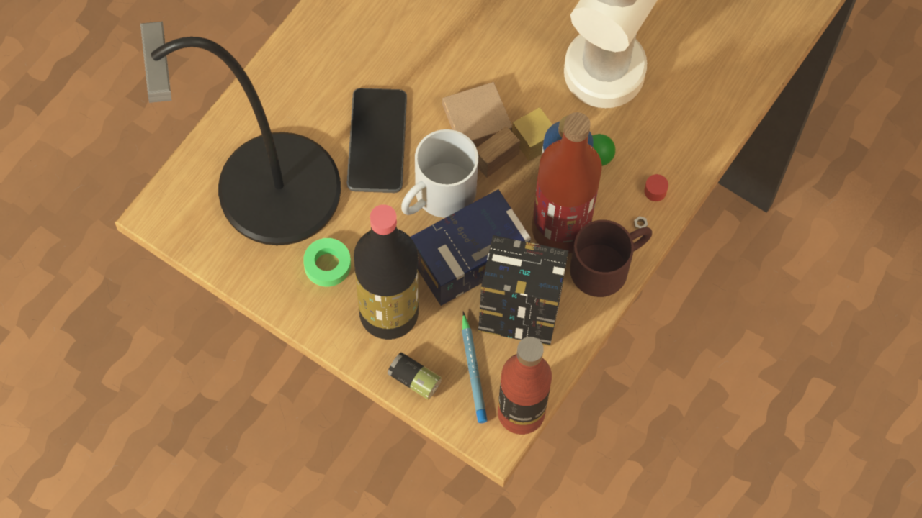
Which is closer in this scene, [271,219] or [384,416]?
[271,219]

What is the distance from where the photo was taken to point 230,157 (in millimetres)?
2453

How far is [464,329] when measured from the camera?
2.370 meters

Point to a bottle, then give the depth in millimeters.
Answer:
(566,185), 2243 millimeters

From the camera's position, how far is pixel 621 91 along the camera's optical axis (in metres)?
2.477

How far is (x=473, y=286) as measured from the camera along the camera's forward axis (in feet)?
7.871

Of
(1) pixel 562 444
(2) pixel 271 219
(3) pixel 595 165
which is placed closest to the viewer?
(3) pixel 595 165

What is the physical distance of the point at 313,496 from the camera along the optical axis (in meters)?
3.059

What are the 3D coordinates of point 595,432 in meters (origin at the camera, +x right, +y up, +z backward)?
(0.223, -0.289, -3.107)

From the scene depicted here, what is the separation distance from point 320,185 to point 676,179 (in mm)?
468

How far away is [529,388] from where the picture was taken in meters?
2.187

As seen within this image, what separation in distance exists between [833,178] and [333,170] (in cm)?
118.2

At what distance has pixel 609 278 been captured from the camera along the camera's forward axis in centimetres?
234.3

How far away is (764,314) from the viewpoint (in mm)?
3193

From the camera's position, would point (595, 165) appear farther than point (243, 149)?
No

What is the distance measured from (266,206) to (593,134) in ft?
1.438

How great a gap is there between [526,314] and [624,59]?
0.384 m

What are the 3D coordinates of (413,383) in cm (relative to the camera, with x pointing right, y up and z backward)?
(-6.0, -15.5, -232.4)
